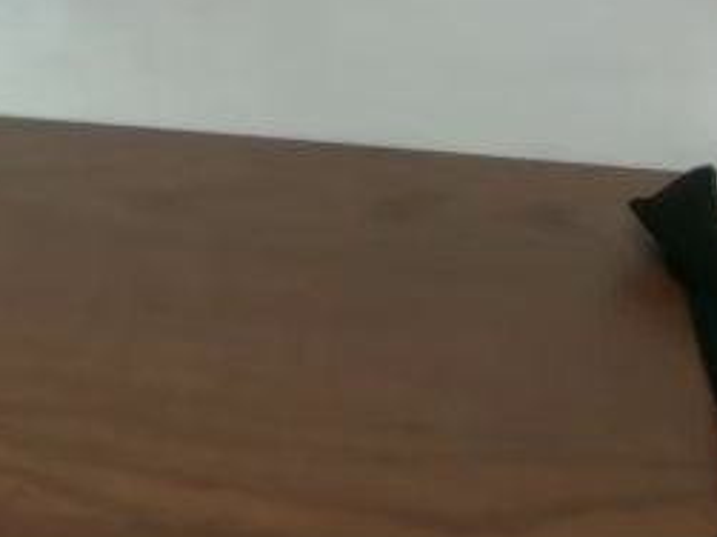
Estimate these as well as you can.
pixel (49, 361) distance from lens ... 39.6 cm
depth reading for pixel (78, 224) ... 50.2 cm
pixel (472, 198) to pixel (327, 49) dist ... 13.4 cm
